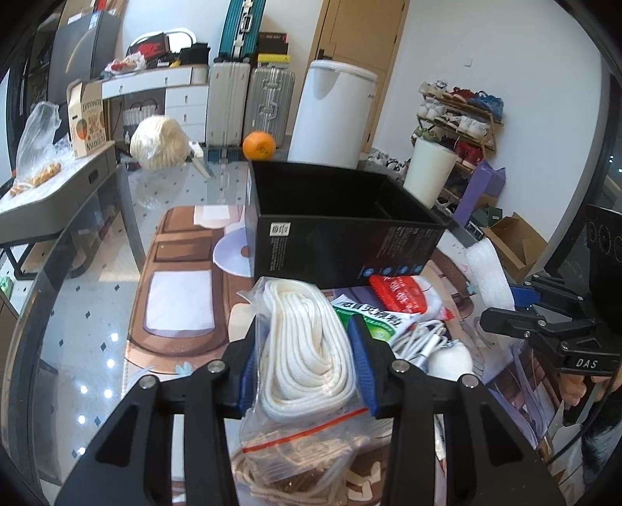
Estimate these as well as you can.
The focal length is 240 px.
Which is closer: point (x=207, y=231), point (x=185, y=119)?
point (x=207, y=231)
I'd like the distance from the camera to the black box near (x=338, y=225). Give it in millimeters. A rough figure will do. Spell it out.
one hundred sixty-five millimetres
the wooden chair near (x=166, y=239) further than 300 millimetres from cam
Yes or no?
no wooden chair visible
